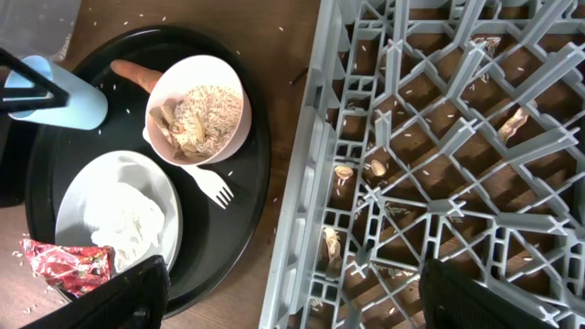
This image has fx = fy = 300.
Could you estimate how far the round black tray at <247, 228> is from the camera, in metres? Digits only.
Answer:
0.318
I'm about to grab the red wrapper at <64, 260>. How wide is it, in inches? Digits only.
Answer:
2.1
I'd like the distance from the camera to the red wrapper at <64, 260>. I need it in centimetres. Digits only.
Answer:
35.2
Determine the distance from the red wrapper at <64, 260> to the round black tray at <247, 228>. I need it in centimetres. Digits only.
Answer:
23.1
